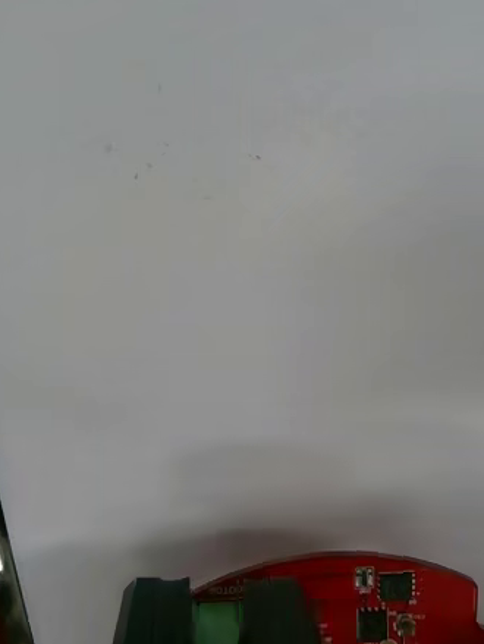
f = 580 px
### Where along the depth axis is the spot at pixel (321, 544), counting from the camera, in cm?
12.5

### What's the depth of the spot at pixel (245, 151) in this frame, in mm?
105

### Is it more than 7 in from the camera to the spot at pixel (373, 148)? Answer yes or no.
no

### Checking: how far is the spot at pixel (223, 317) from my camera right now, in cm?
11.1

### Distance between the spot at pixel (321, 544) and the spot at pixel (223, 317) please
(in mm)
55

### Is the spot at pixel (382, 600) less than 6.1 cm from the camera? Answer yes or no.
no

